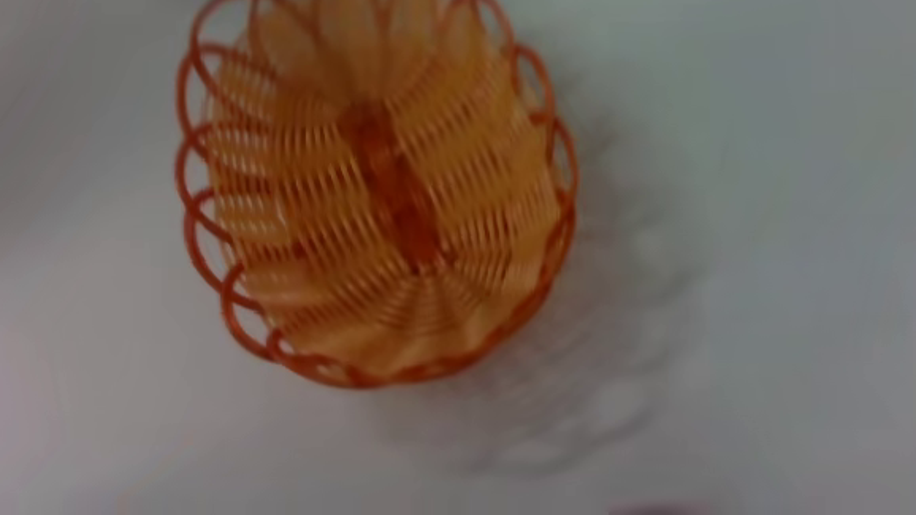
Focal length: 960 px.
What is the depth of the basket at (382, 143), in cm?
37.1
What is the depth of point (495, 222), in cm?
34.0
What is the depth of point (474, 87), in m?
0.370
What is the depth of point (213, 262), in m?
0.355
